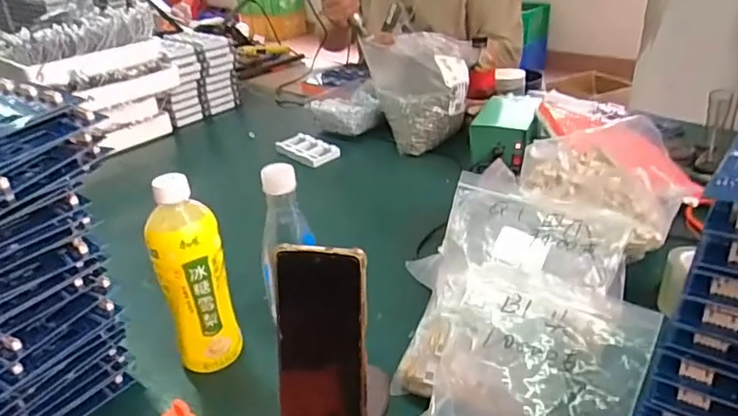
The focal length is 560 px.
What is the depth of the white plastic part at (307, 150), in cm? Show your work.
Opposite edges: (275, 143), (340, 155)
Actual size: about 12.7 cm
Size in pixels = sqrt((340 - 275)^2 + (155 - 143)^2) = 66 px
Distance = focal length * actual size / size in pixels = 560 * 12.7 / 66 = 107.8 cm
